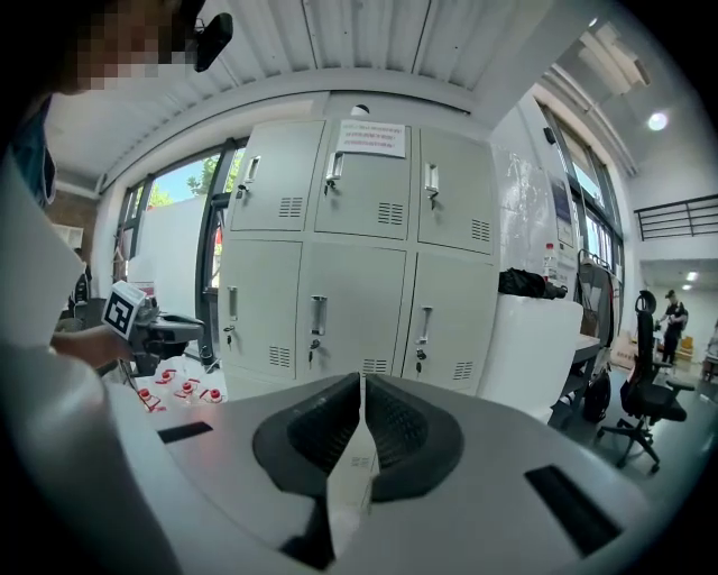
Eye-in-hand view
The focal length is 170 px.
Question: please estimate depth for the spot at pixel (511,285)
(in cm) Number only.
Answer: 45.9

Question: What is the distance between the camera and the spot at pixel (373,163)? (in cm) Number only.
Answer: 45.5

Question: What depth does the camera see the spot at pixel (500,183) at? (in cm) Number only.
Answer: 45.6

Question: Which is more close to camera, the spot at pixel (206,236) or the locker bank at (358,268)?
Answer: locker bank at (358,268)

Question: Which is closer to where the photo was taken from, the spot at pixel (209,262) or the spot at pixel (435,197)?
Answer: spot at pixel (435,197)

